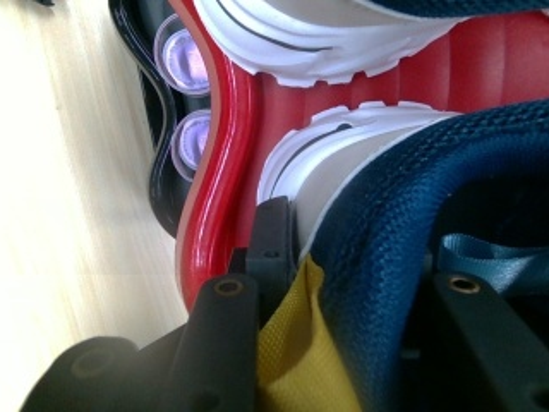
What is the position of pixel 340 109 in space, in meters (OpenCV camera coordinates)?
(0.025, -0.036, 0.139)

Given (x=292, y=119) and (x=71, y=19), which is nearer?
(x=292, y=119)

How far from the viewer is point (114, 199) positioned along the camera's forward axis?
433mm

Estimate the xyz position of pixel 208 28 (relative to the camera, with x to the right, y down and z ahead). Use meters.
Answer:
(-0.024, -0.065, 0.137)

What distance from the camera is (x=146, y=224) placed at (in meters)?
0.451

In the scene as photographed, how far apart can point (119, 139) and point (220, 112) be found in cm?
31.3

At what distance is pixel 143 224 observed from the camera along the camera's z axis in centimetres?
44.9

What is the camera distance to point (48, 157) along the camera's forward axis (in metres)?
0.403

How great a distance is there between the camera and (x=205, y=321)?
0.211 ft

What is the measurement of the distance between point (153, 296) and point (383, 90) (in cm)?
41.3

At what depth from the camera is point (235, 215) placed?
16.3 cm

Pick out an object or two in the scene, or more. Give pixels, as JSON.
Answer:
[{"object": "navy collar", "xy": [373, 230]}]

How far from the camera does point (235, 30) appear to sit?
0.129 m

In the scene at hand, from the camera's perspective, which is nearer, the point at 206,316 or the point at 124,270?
the point at 206,316

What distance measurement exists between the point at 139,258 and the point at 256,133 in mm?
351

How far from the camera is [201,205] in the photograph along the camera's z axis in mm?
157

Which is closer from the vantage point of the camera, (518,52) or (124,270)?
(518,52)

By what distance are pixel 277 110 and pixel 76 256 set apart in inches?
14.66
